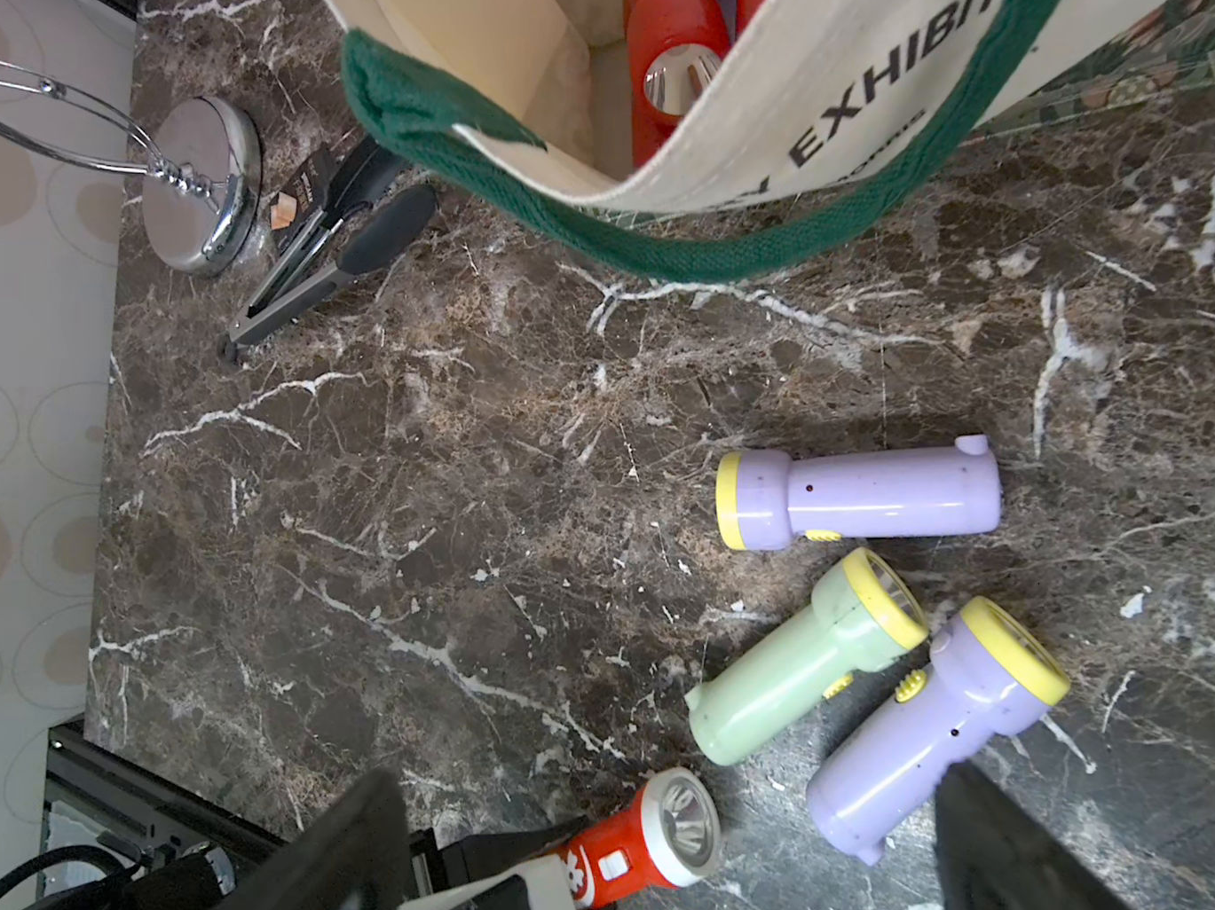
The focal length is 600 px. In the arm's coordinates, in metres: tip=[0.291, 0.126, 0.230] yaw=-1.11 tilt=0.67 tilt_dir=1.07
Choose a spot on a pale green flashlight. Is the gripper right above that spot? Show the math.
Pale green flashlight: pixel (795, 671)
Going straight down, the gripper lands at: (844, 618)
Offset right in the picture: about -0.023 m
Offset up in the picture: about -0.026 m
Picture right, in the arm's axes = (cos(yaw), sin(yaw)) = (cos(-1.11), sin(-1.11)) = (0.445, -0.896)
Picture up, in the arm's axes = (-sin(yaw), cos(yaw)) = (0.896, 0.445)
Move = offset right * picture right + offset up * picture up = -0.023 * (0.445, -0.896) + (-0.026) * (0.896, 0.445) = (-0.034, 0.009) m
Target = tip + move = (0.291, 0.126) + (-0.034, 0.009) = (0.257, 0.135) m
Length of the move = sqrt((-0.034)^2 + 0.009^2) = 0.035 m
Lined up (within 0.02 m)? 0.035 >= 0.02, so no
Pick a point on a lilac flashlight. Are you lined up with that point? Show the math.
Lilac flashlight: pixel (927, 724)
Going straight down, the gripper lands at: (844, 618)
Offset right in the picture: about 0.032 m
Offset up in the picture: about -0.039 m
Picture right, in the arm's axes = (cos(yaw), sin(yaw)) = (cos(-1.11), sin(-1.11)) = (0.445, -0.896)
Picture up, in the arm's axes = (-sin(yaw), cos(yaw)) = (0.896, 0.445)
Move = offset right * picture right + offset up * picture up = 0.032 * (0.445, -0.896) + (-0.039) * (0.896, 0.445) = (-0.021, -0.046) m
Target = tip + move = (0.291, 0.126) + (-0.021, -0.046) = (0.270, 0.080) m
Length of the move = sqrt((-0.021)^2 + (-0.046)^2) = 0.051 m
Lined up (within 0.02 m)? 0.051 >= 0.02, so no
